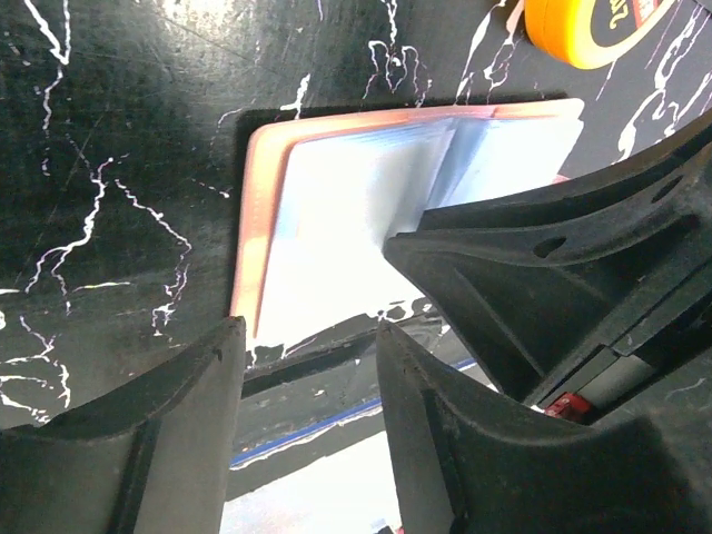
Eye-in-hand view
<question>I'd like the distance from the camera to the spot at pixel x=187, y=320. In centimetres, please.</question>
<answer>17.8 centimetres or so.</answer>
<question>Find the depth of the spot at pixel x=259, y=393. In centimetres, please.</question>
<answer>Depth: 25.0 centimetres.</answer>
<question>how far away is the spot at pixel x=283, y=263 from the camera in this shot
In centimetres, please.</question>
<answer>Around 18.3 centimetres.</answer>
<question>Answer this for the image: the spot at pixel x=346, y=21 closer to the camera than the spot at pixel x=241, y=437?</question>
<answer>Yes</answer>
<question>Measure the spot at pixel x=259, y=393 to the spot at pixel x=283, y=263, straight line. In centimetres, please.</question>
<answer>9.9 centimetres</answer>
<question>What depth does the camera see the spot at pixel x=556, y=414 at? In centimetres, please.</question>
<answer>Around 15.7 centimetres.</answer>
<question>What's the z-distance of the spot at pixel x=374, y=81 from the camera? In centimetres, please.</question>
<answer>Maybe 15.3 centimetres.</answer>
